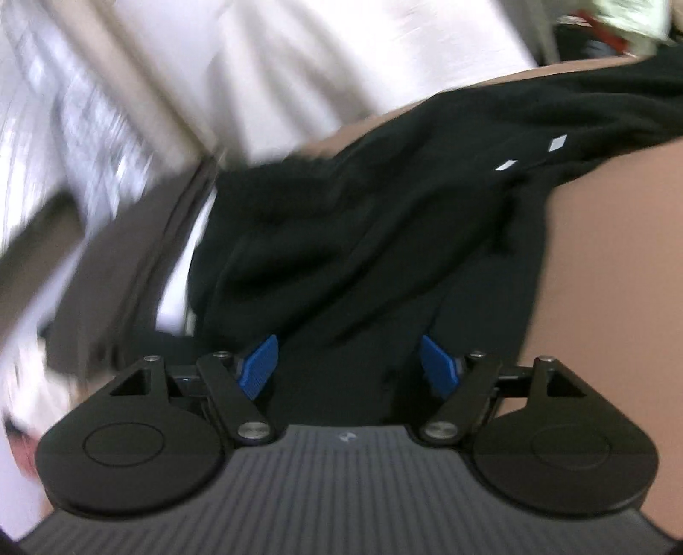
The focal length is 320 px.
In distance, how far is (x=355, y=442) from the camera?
6.0cm

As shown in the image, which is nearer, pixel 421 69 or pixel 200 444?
pixel 200 444

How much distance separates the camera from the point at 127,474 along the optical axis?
41 millimetres

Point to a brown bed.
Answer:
(618, 265)

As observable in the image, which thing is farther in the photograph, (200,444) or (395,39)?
(395,39)

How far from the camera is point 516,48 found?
536mm

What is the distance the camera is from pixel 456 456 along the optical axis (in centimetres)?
5.4

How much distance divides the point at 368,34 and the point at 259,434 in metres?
0.751

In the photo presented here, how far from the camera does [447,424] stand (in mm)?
66

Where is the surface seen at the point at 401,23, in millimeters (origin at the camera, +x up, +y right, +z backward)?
(564, 123, -539)

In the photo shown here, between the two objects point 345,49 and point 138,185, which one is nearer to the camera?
point 345,49

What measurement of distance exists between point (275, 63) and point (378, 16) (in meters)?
0.271

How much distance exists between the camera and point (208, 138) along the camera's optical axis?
104.9 cm

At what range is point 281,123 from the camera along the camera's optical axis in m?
0.777

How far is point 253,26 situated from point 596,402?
87.0 centimetres

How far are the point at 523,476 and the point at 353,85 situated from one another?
733mm

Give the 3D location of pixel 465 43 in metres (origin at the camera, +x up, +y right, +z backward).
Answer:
(0.531, 0.273, -0.547)

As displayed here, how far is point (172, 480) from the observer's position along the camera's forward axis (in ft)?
0.142
